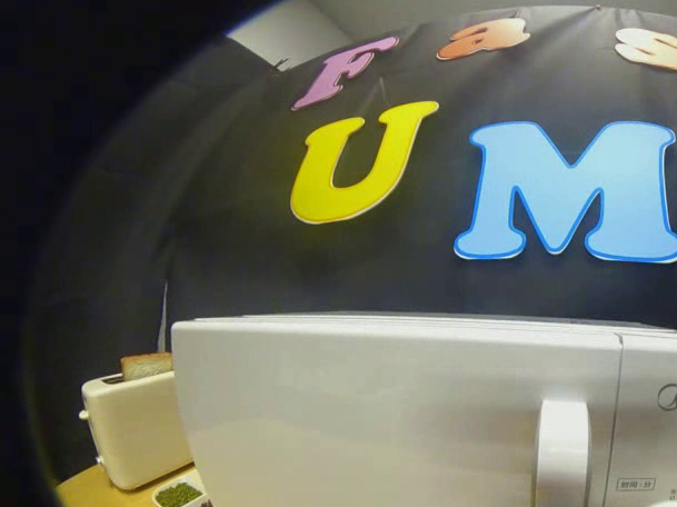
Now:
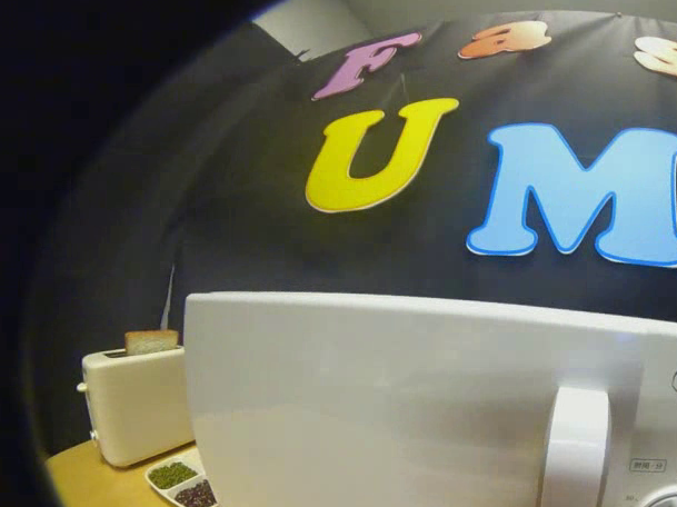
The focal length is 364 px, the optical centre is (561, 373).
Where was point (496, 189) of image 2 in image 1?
[481, 191]
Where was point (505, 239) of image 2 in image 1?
[492, 242]
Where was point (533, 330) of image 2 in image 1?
[504, 352]
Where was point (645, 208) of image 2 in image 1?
[634, 203]
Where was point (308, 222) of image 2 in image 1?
[296, 233]
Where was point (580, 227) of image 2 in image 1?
[569, 226]
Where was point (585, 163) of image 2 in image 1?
[570, 160]
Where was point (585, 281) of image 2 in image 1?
[575, 281]
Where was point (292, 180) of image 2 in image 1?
[277, 192]
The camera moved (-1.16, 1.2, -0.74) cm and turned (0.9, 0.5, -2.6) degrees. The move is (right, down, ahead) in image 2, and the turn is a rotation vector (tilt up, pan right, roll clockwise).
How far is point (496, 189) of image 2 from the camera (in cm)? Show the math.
In image 1: (481, 191)
Lens distortion: too large to triangulate
Estimated depth ≈ 50.8 cm
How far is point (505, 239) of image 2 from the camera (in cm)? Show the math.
In image 1: (492, 242)
Lens distortion: too large to triangulate
Estimated depth ≈ 51.9 cm
